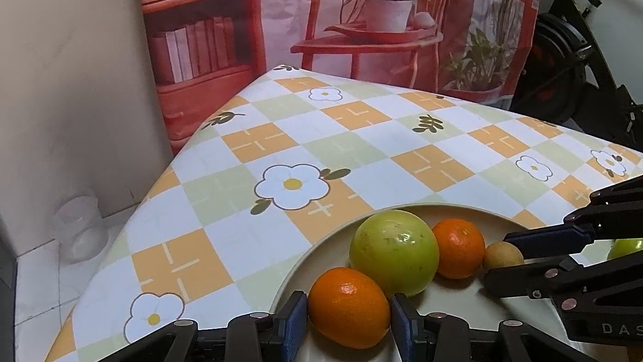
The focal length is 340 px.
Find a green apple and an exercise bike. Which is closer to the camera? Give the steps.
Green apple: pixel (393, 247), depth ≈ 17.0 cm
Exercise bike: pixel (555, 91), depth ≈ 114.0 cm
Depths: 17.0 < 114.0
Closer: green apple
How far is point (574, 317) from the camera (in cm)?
11.3
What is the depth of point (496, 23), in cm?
92.0
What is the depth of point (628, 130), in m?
0.90
